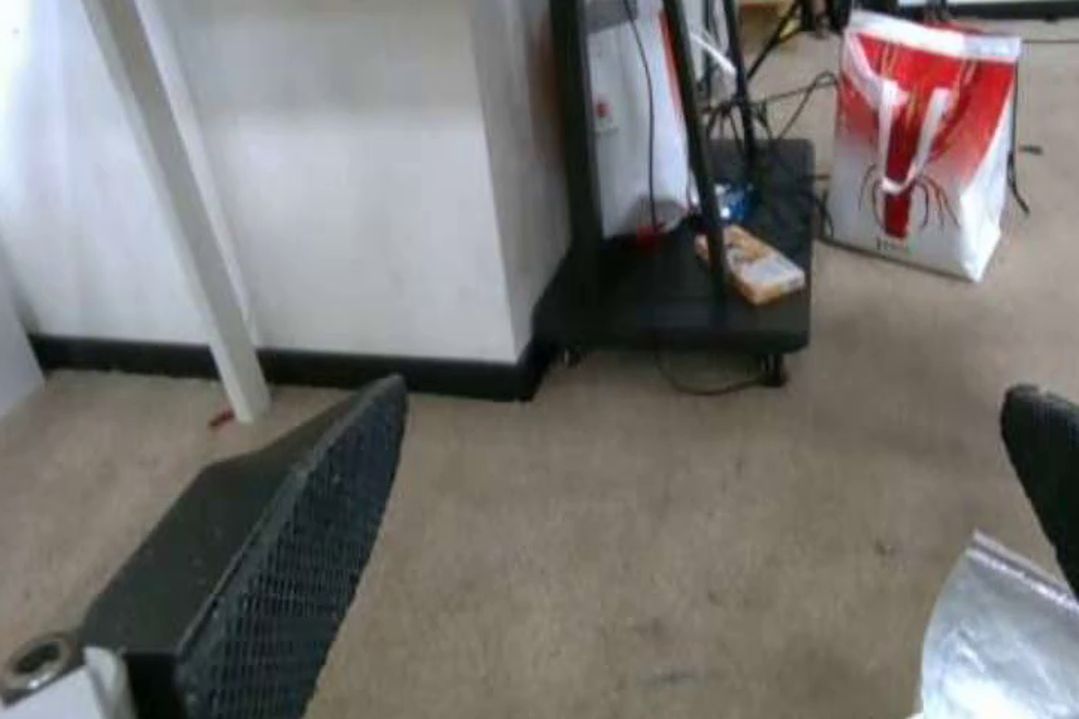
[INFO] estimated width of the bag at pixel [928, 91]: 28.2 centimetres.
